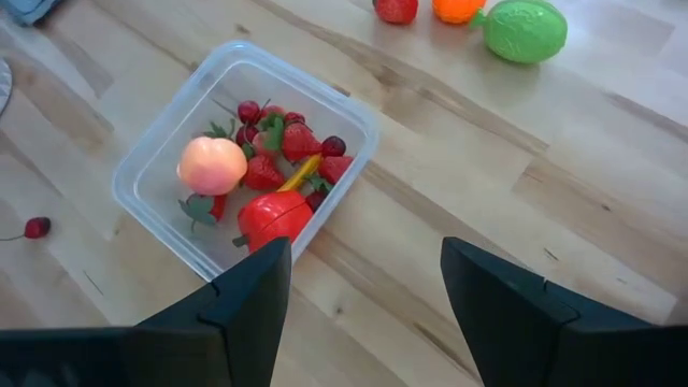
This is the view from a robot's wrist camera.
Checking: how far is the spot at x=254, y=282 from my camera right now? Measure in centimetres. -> Around 7.3cm.
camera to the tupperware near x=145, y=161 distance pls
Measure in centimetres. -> About 29.3cm from the camera.
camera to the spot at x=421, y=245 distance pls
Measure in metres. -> Looks like 0.297m.
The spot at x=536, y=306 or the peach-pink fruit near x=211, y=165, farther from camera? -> I think the peach-pink fruit near x=211, y=165.
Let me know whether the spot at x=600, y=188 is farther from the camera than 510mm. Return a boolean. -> False
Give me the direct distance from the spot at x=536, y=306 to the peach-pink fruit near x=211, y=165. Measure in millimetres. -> Just about 259mm.
